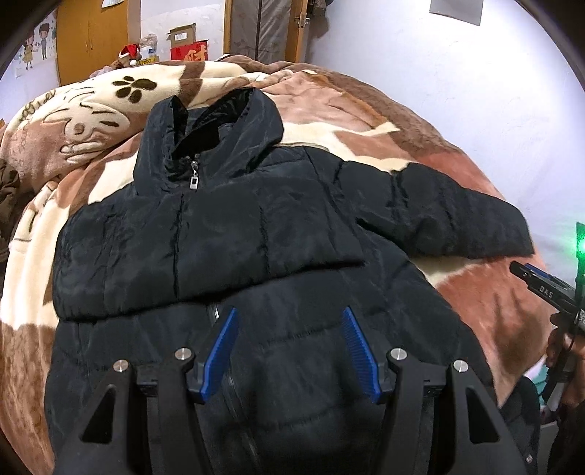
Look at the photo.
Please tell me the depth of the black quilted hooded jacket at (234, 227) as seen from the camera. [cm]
It's about 23.2 centimetres away.

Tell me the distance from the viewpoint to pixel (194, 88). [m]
Roughly 0.481 metres.

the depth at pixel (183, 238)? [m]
It's 0.218 metres away.

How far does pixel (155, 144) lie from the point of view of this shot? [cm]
I'd say 29.0 centimetres.

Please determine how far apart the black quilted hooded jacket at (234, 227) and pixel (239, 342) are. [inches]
The distance is about 4.6 inches.

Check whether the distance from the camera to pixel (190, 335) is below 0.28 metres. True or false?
True.

